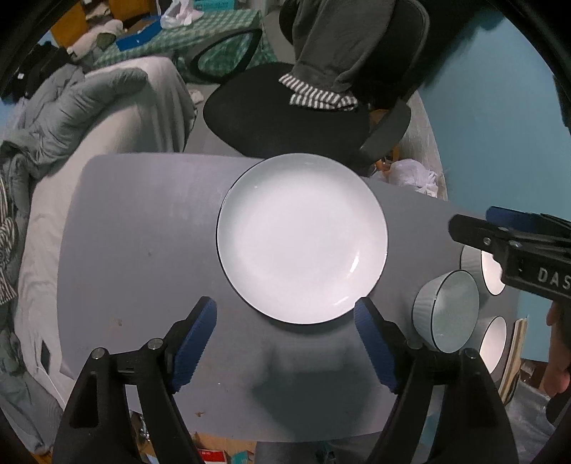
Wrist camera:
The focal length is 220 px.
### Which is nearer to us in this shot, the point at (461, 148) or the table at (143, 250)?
The table at (143, 250)

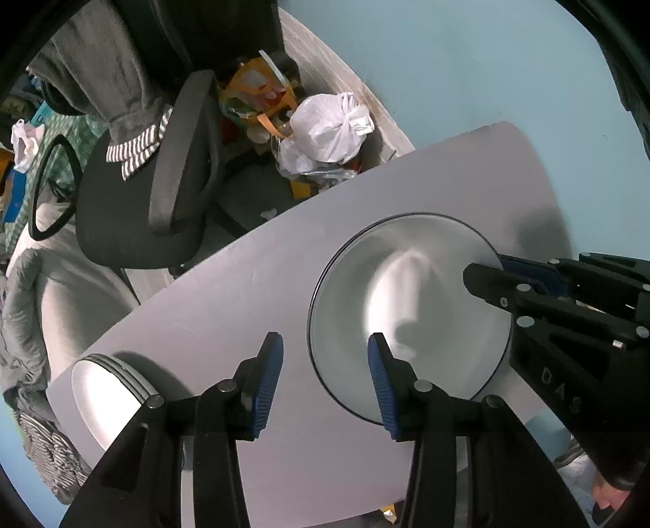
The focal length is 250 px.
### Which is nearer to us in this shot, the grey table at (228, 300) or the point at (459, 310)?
The point at (459, 310)

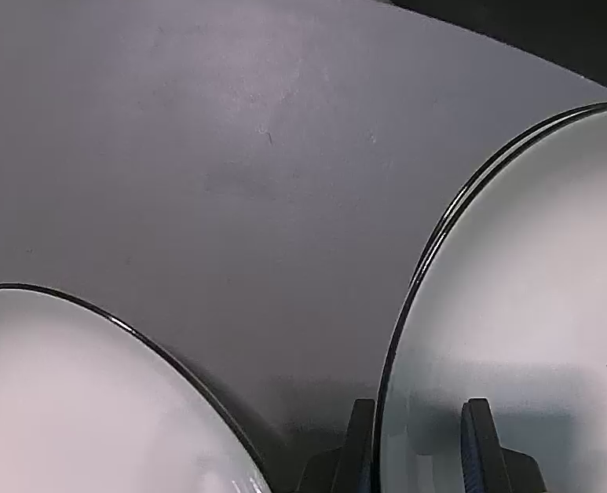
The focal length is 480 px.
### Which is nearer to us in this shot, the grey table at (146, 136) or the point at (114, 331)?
The point at (114, 331)

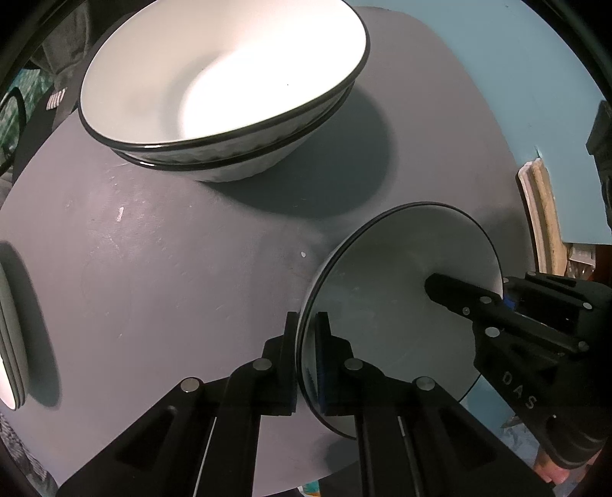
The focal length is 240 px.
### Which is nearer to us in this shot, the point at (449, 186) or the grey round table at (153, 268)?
The grey round table at (153, 268)

